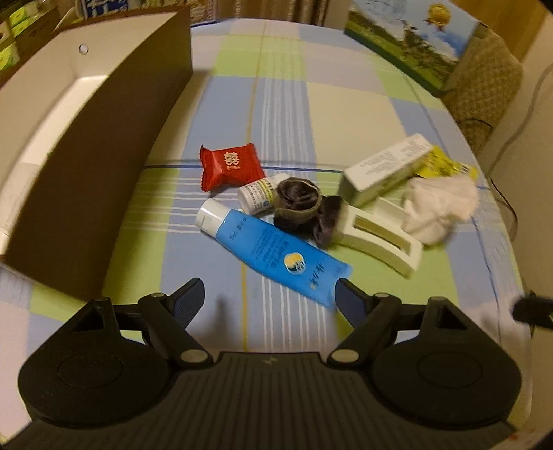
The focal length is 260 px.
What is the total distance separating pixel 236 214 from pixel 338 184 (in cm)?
12.0

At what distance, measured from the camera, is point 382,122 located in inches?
12.91

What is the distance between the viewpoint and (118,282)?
0.624 ft

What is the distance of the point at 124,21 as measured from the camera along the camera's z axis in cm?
23.7

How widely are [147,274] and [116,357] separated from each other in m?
0.160

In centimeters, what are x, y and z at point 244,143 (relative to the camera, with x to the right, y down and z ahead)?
(-2.9, -8.4, 27.6)

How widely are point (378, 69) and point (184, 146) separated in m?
0.403

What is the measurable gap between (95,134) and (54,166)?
0.157 ft

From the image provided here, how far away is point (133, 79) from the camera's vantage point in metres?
0.176

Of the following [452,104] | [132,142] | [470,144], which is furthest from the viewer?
[470,144]

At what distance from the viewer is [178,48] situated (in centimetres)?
25.1

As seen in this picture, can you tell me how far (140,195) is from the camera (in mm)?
233

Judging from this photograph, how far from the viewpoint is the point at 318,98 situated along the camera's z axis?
1.091 ft

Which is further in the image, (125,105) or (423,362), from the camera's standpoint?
(125,105)

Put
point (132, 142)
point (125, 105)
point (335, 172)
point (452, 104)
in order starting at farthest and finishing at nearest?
point (452, 104) > point (335, 172) > point (132, 142) > point (125, 105)

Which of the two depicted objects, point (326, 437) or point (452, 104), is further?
point (452, 104)

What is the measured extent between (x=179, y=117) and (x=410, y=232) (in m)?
0.291

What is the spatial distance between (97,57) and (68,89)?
8.2cm

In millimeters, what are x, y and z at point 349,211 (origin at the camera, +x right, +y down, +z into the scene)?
(69, -7, 218)

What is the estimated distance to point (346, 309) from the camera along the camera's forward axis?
0.400 feet

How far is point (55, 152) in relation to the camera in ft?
0.353

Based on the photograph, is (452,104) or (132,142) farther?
(452,104)

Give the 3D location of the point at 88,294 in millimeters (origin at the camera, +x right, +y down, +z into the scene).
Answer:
(-146, 60, 162)
